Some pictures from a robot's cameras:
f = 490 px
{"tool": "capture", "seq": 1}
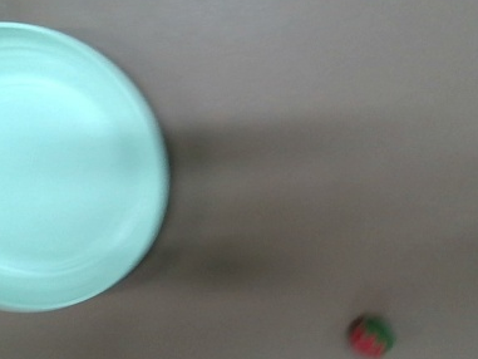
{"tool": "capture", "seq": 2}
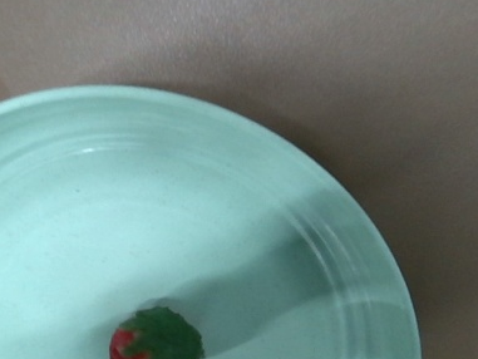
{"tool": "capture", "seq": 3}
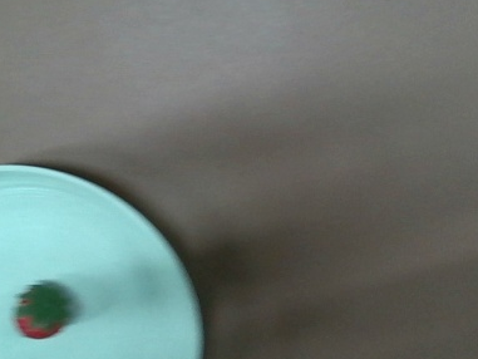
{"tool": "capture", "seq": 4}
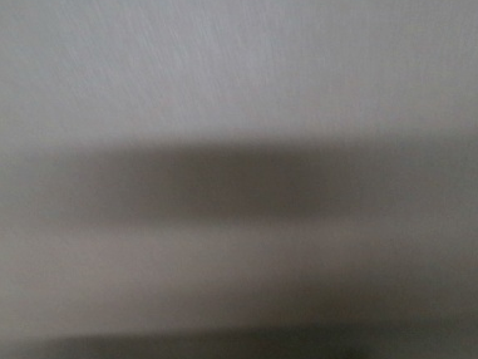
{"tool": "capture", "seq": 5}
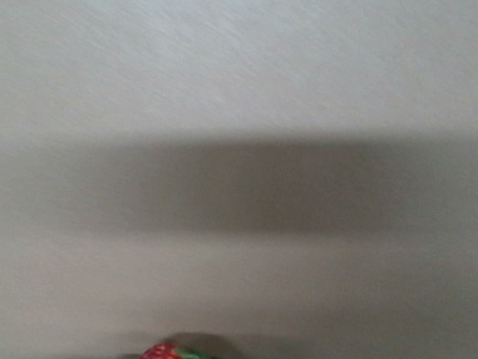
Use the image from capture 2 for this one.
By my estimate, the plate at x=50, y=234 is 16.6 cm from the camera.
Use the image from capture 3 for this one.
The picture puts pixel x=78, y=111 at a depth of 26.4 cm.
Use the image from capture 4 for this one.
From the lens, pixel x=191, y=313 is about 18.2 cm away.
